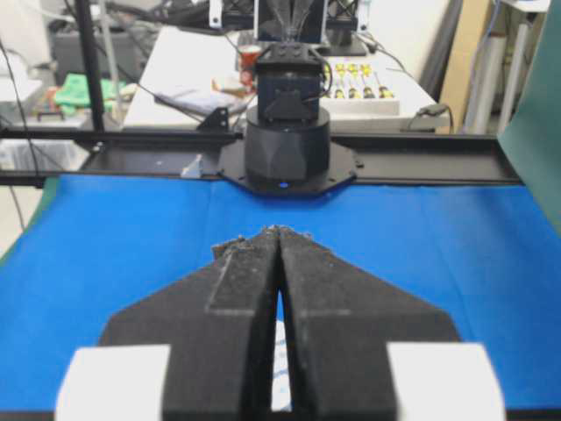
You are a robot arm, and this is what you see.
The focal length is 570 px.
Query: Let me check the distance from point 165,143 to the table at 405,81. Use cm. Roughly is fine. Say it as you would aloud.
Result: Sixty-five centimetres.
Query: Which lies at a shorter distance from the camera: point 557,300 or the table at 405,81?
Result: Point 557,300.
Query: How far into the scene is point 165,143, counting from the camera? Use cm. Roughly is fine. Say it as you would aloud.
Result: Ninety-two centimetres.
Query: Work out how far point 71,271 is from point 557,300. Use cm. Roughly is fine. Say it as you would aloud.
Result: Fifty-one centimetres.
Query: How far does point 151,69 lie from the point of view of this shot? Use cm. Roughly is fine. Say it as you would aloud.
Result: One hundred thirty-three centimetres.
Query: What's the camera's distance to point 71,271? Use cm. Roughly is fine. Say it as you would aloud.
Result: Sixty-two centimetres.
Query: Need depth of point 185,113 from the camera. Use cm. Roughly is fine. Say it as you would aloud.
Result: One hundred nine centimetres.
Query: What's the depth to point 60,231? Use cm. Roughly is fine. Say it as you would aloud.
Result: Sixty-nine centimetres.
